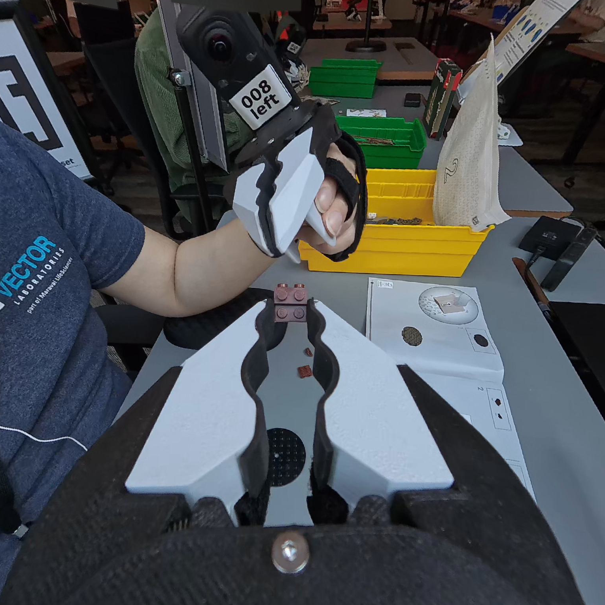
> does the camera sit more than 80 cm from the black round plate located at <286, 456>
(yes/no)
No
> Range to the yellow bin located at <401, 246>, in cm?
Around 52.5 cm
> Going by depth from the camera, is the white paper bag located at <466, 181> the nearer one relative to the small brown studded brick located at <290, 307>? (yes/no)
No
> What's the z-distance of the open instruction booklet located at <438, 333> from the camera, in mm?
Around 460 mm
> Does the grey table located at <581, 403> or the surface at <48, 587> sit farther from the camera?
The grey table located at <581, 403>
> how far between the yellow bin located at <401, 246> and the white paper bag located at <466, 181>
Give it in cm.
Around 12.9 cm
